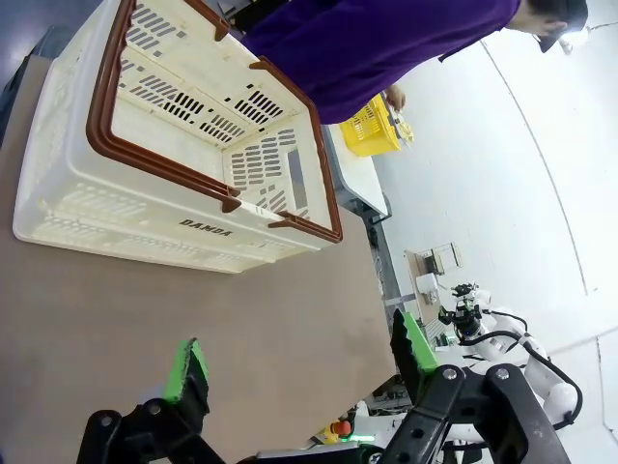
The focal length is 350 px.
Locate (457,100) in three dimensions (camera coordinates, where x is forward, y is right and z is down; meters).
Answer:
(4.423, 2.079, -1.982)

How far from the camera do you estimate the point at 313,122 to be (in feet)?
1.83

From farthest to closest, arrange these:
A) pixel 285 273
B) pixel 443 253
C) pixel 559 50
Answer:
pixel 559 50 → pixel 443 253 → pixel 285 273

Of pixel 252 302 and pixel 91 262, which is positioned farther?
pixel 252 302

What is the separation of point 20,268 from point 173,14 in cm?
33.0

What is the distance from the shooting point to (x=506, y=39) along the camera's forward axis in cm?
399.4

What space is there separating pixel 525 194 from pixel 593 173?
102.9cm

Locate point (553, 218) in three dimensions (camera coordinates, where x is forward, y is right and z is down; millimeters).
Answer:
(3667, 3055, -256)

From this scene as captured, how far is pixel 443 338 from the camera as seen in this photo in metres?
2.71

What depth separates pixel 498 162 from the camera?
409.1 cm

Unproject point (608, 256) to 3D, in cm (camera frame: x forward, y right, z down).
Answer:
(321.6, 370.4, 21.7)

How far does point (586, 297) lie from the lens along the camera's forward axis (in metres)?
3.34

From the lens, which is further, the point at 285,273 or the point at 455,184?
the point at 455,184

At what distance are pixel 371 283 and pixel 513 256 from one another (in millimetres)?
3604

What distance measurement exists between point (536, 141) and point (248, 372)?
15.512 ft

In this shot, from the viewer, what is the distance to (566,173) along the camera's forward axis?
11.771 feet

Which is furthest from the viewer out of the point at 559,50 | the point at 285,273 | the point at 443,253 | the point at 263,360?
the point at 559,50

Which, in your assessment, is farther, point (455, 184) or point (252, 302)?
point (455, 184)

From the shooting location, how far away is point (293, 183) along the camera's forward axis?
0.56 meters

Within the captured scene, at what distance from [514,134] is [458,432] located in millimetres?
4343

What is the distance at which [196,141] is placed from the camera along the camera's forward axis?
0.58m

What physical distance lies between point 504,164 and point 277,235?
4.55 meters

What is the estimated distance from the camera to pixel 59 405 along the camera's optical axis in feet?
0.86
